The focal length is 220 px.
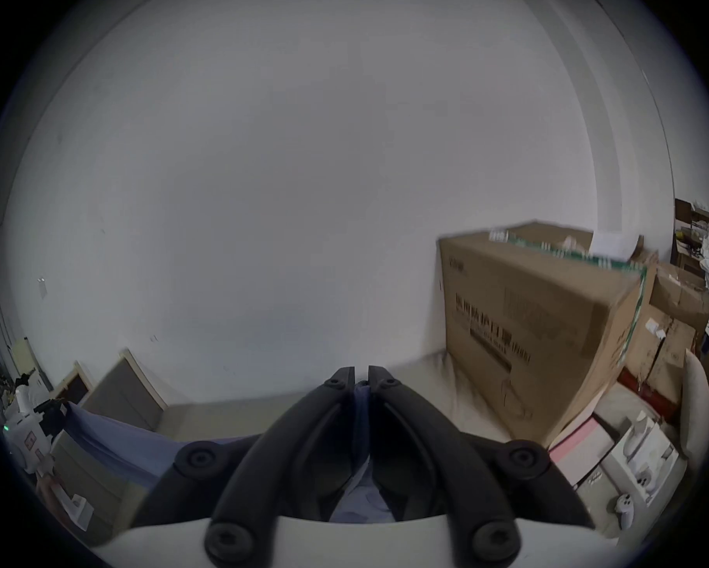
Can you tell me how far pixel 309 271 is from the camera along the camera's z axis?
0.72 m

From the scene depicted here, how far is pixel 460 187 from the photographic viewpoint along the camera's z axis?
68.4 cm

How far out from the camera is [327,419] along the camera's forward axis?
0.07 meters

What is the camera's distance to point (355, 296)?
0.77m

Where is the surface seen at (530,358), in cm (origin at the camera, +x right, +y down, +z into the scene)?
(40.1, 17.4, 38.0)

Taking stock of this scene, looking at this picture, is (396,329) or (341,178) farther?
(396,329)

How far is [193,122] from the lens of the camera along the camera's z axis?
0.49m

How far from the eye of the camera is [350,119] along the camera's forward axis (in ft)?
1.87

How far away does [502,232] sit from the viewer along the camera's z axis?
687 millimetres

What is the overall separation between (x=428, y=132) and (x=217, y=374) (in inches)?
49.28

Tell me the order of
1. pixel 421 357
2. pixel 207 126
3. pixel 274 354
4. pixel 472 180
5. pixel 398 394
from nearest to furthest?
pixel 398 394, pixel 207 126, pixel 472 180, pixel 274 354, pixel 421 357

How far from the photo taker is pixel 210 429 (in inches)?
26.34

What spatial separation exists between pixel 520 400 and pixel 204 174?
114.8 cm

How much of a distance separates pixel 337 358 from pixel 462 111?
41.77 inches

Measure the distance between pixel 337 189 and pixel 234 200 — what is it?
33.5 centimetres

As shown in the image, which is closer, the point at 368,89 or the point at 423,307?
the point at 368,89

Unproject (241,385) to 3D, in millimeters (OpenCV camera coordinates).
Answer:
(-495, 442, 824)

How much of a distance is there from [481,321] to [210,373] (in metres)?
1.07

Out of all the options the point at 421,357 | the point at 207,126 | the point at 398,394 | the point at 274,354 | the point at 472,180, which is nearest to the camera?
the point at 398,394

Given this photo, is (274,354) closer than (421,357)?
Yes

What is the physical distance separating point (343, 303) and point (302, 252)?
0.23 meters

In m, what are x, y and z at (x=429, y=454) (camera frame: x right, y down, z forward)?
(0.021, 0.049, 0.049)

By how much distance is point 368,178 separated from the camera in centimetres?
64.4
